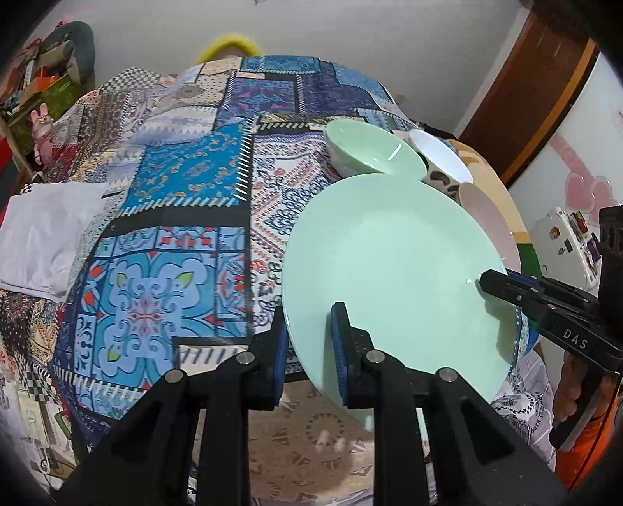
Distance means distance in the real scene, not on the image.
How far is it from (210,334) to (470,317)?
20.4cm

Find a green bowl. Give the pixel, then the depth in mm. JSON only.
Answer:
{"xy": [370, 150], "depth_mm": 327}

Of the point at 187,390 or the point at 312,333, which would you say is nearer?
the point at 187,390

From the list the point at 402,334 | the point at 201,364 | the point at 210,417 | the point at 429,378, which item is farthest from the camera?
the point at 201,364

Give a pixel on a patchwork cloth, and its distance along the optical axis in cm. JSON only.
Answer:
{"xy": [175, 218], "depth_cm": 21.9}

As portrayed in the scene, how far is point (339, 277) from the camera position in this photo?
0.437 feet

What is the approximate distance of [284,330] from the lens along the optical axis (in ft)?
0.326

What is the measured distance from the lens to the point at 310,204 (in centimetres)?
14.2

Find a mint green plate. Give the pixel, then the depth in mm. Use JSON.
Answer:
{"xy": [389, 257], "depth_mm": 152}

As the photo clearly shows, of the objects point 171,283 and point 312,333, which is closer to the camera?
point 312,333

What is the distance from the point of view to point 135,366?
14.0cm

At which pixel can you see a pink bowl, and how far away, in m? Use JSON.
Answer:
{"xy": [487, 210], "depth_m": 0.294}

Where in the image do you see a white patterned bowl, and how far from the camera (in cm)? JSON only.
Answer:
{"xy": [440, 156], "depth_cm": 38.0}

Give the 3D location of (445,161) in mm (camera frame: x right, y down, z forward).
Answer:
(251, -169, 377)

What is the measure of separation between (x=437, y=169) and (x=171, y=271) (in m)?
0.357

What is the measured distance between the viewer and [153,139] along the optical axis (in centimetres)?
37.4

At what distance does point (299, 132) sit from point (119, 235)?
0.284 meters

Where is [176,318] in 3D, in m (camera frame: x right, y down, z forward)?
(-0.114, 0.056, 0.172)

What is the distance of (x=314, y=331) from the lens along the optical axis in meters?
0.109

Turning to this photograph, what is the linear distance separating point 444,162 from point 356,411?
0.438m

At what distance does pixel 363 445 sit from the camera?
13.9 centimetres

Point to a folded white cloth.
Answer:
(43, 234)

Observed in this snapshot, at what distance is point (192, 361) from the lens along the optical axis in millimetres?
158
